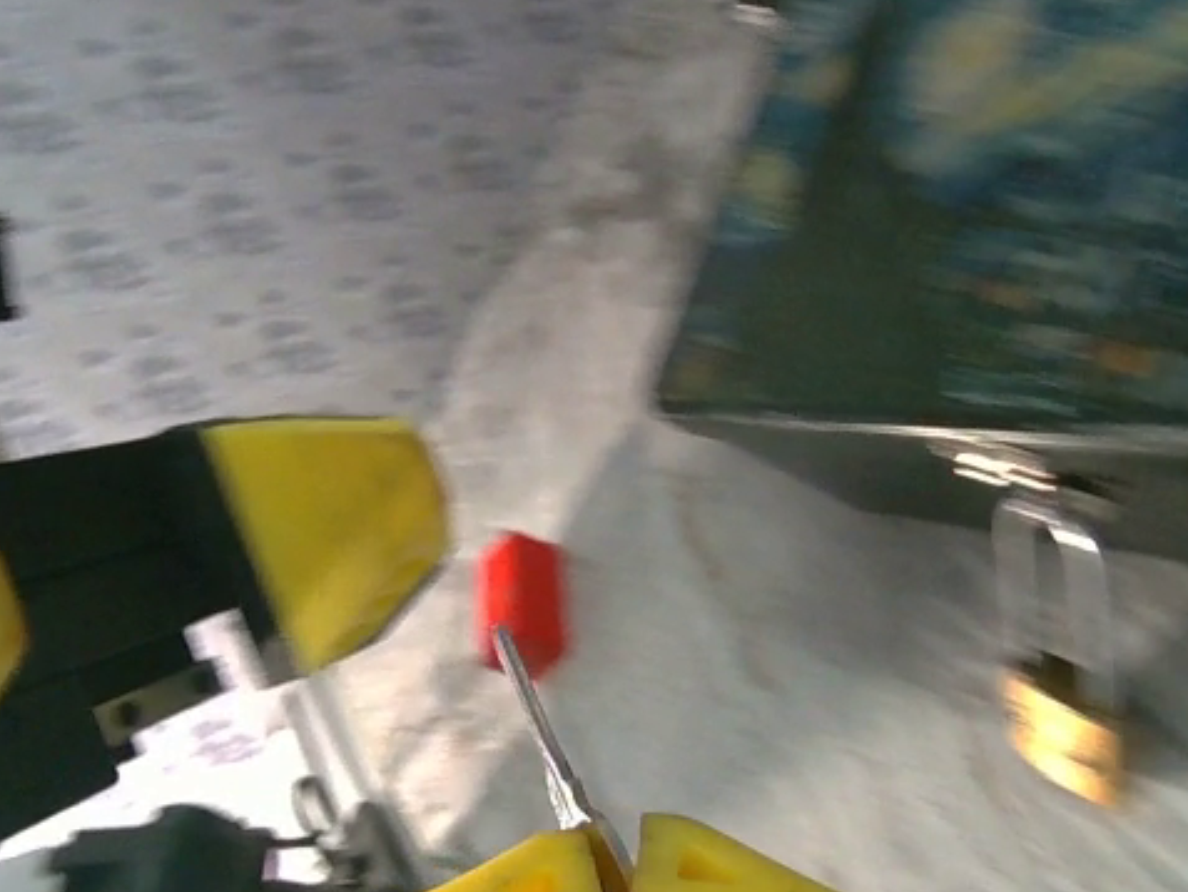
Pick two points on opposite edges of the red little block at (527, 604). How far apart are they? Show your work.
Actual size ~ 4.1 cm
Opposite edges: (476, 604), (566, 604)
Apparent size = 566 - 476 = 90 px
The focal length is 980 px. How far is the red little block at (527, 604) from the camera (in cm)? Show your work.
Distance = focal length * actual size / apparent size = 980 * 4.1 / 90 = 44.6 cm
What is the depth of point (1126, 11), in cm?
18.3
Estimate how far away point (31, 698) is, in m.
0.183
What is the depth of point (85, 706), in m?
0.193
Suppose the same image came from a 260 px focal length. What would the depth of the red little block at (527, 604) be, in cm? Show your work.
Distance = focal length * actual size / apparent size = 260 * 4.1 / 90 = 11.8 cm
